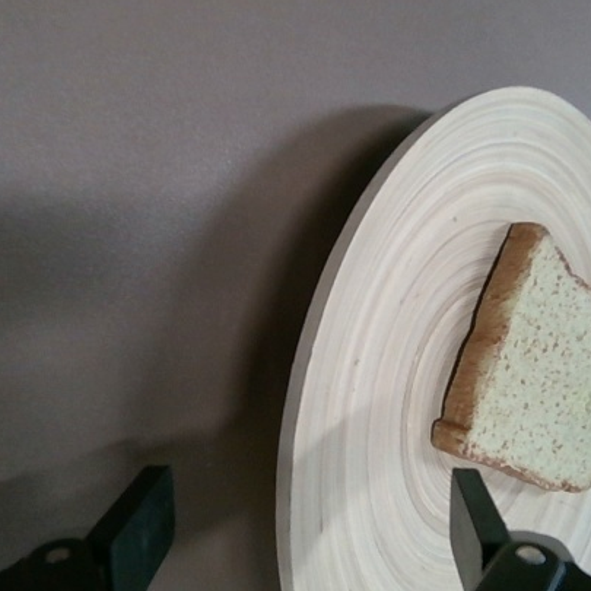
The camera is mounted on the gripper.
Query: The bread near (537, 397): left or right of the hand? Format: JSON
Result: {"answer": "right"}
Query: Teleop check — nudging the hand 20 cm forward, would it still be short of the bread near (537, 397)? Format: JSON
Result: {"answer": false}
